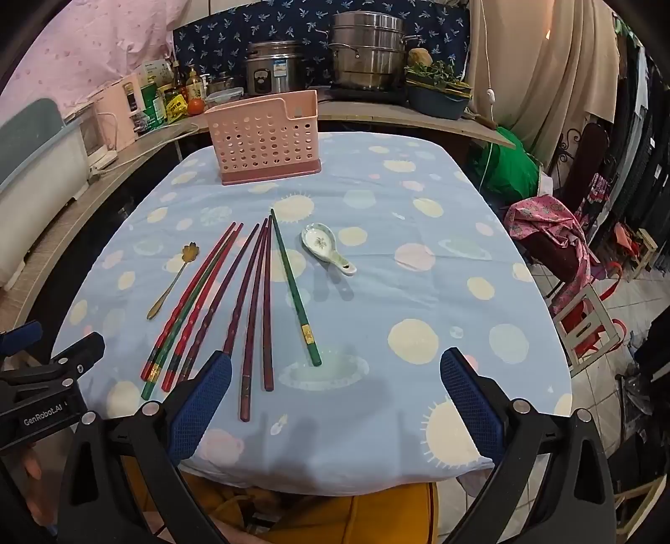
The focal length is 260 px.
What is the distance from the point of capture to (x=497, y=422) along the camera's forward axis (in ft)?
0.195

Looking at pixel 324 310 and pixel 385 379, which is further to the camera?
pixel 324 310

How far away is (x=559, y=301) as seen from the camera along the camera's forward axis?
79.1 cm

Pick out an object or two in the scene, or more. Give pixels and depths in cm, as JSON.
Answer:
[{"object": "pink perforated utensil holder", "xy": [265, 139], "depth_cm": 36.9}, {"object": "pink cloth", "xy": [552, 226], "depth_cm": 75.0}, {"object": "gold flower-shaped spoon", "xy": [173, 278], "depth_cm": 27.9}, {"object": "white ceramic spoon", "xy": [327, 247], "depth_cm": 30.2}]

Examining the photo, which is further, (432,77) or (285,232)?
(432,77)

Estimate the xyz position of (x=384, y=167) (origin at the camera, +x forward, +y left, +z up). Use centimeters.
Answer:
(44.6, -8.9, 21.2)

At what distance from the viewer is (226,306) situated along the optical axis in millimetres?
254

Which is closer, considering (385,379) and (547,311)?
(385,379)

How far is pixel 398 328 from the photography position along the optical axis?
0.235 metres

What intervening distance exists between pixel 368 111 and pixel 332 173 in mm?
418

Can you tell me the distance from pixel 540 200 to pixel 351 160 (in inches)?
33.80

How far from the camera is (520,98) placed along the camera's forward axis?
2.542 feet

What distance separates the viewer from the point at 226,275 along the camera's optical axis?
279 millimetres

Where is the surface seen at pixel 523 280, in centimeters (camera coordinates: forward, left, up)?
(27.1, -23.9, 0.1)

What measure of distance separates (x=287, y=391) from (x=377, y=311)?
113mm

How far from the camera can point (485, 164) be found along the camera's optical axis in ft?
2.669

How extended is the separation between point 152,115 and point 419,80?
3.065 ft

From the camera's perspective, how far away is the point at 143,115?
23.06 inches
